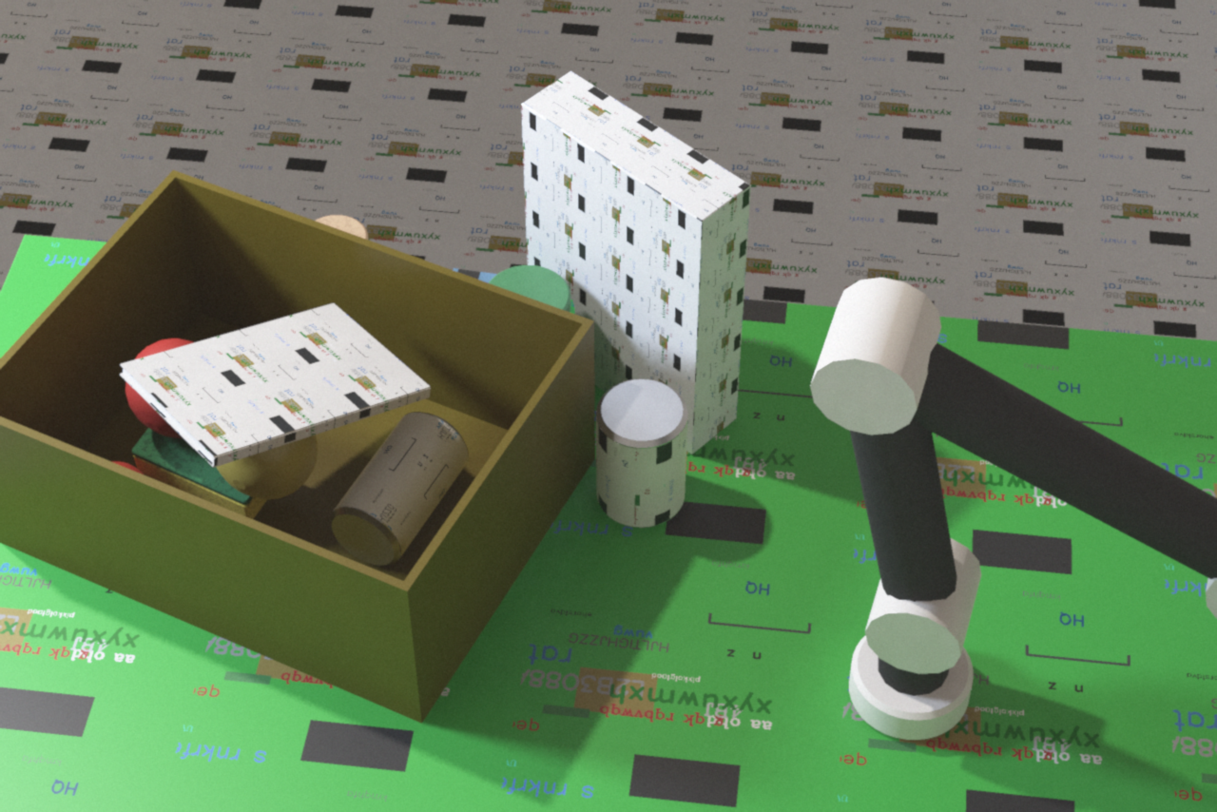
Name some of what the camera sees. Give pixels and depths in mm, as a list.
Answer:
- book [273, 383]: 1795 mm

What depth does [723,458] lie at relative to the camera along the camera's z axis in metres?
1.947

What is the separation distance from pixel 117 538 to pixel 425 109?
74.79 inches

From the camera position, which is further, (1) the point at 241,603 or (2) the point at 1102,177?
(2) the point at 1102,177

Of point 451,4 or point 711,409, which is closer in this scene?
point 711,409

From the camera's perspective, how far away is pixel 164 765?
1744mm

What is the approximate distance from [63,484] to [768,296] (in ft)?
5.593

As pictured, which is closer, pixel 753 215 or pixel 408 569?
pixel 408 569

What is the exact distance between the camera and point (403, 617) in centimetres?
167.0

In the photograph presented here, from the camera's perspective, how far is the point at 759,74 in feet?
11.987

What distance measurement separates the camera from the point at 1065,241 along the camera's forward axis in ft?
11.158

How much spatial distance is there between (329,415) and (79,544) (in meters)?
0.237

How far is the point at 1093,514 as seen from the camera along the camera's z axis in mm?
1631

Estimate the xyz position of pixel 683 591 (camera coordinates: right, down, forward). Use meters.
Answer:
(0.061, 0.151, 1.853)

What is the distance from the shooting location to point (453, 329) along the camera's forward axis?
1.901 m

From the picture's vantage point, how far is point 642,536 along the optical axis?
1.891 m

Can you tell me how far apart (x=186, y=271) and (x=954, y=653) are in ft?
2.522

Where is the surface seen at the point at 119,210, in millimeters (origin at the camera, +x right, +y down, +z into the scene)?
(-739, -295, 3445)
